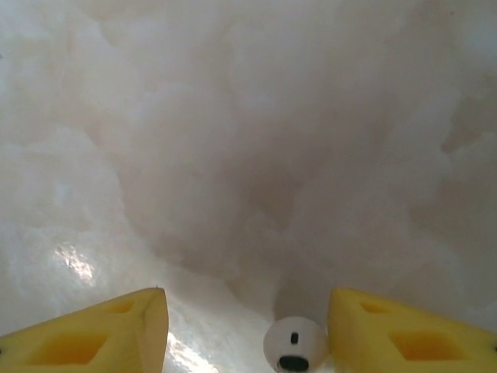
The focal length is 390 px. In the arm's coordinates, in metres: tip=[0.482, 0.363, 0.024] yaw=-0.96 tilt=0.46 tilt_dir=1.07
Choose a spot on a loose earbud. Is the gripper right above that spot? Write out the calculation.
Loose earbud: at (293, 345)
Going straight down, the gripper lands at: (255, 293)
Error right in the picture ≈ 0.011 m
Error up in the picture ≈ -0.007 m
Picture right, in the arm's axes = (cos(yaw), sin(yaw)) = (cos(-0.96), sin(-0.96)) = (0.574, -0.819)
Picture up, in the arm's axes = (-sin(yaw), cos(yaw)) = (0.819, 0.574)
Move = error right × picture right + error up × picture up = 0.011 × (0.574, -0.819) + (-0.007) × (0.819, 0.574) = (0.001, -0.013) m
New position = tip + move = (0.482, 0.363) + (0.001, -0.013) = (0.483, 0.350) m
Length of the move = √(0.001² + (-0.013)²) = 0.013 m
Lined up (within 0.02 m)? 0.013 < 0.02, so yes
